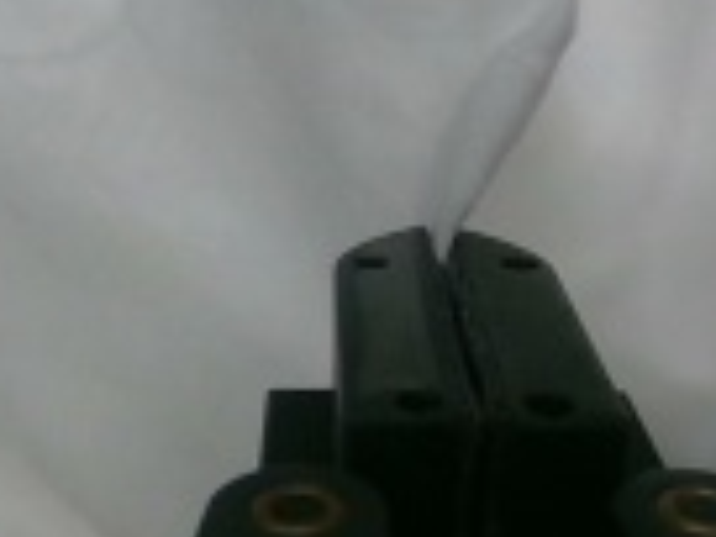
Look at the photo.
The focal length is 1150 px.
Q: please estimate depth for the surface at [518, 450]
A: approximately 8.0 cm
Q: What is the distance between the camera and the surface at [439, 381]?
A: approximately 8.6 cm
Q: What's the range from the camera to the surface at [550, 502]?
A: approximately 8.0 cm
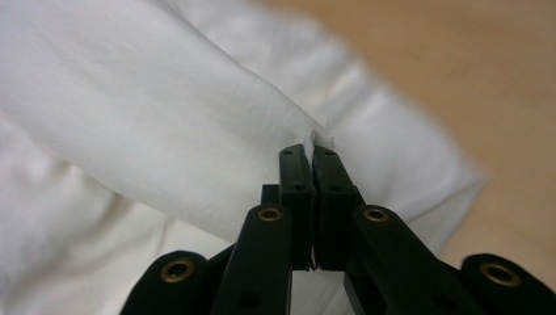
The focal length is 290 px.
Q: please estimate depth for the surface at [471, 135]
A: approximately 18.1 cm
Q: What is the distance between the camera and the surface at [80, 264]?
A: approximately 13.0 cm
Q: What's the range from the camera to the surface at [516, 185]?
A: approximately 16.1 cm
